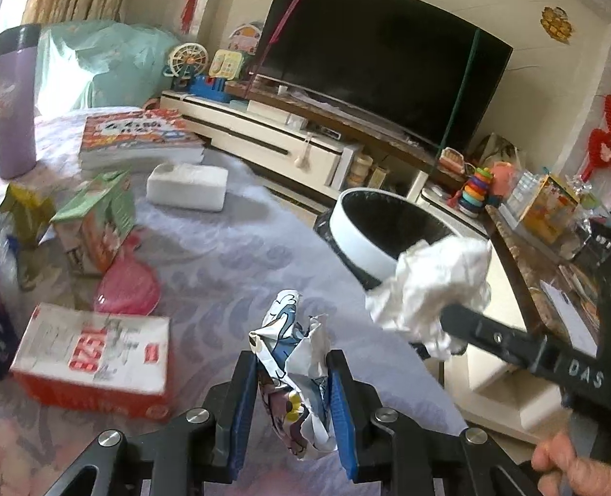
1. I'd like the distance from the camera to the book at (132, 141). Measure in cm. A rough figure will do. Return JSON.
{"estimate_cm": 30}
2. Give me the depth of pixel (415, 186). Measure in cm. A rough figure will do. Return JSON.
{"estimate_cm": 129}
3. depth from camera for the bin at (366, 241)
Measure in cm. A rough figure will do. Return JSON.
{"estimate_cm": 27}
4. What's the straight distance from the white tissue pack at (188, 185) over to pixel (243, 283)? Measure in cm. A rough figure will do. Return JSON.
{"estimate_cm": 12}
